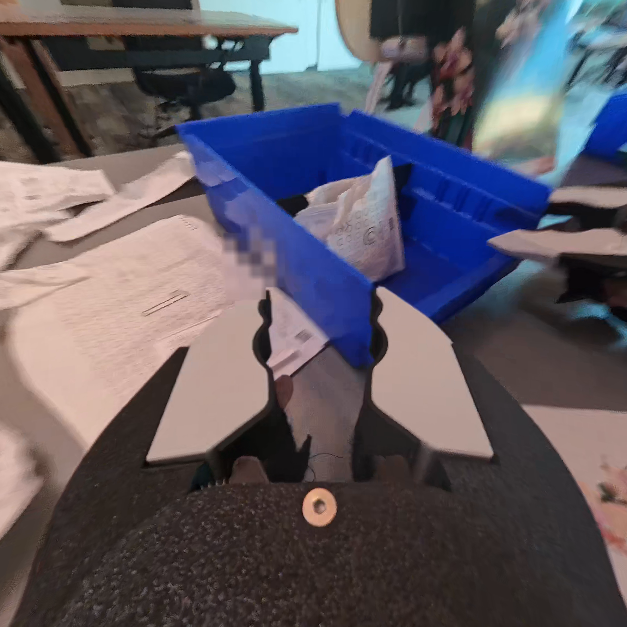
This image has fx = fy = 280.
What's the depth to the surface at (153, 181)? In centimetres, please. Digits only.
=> 39.1
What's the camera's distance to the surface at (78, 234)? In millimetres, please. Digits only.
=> 316
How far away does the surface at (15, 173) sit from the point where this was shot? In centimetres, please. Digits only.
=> 37.7
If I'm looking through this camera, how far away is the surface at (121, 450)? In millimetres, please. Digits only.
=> 65
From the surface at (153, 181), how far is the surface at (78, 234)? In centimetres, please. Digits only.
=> 12.6
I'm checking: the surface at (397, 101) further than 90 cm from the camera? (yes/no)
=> yes
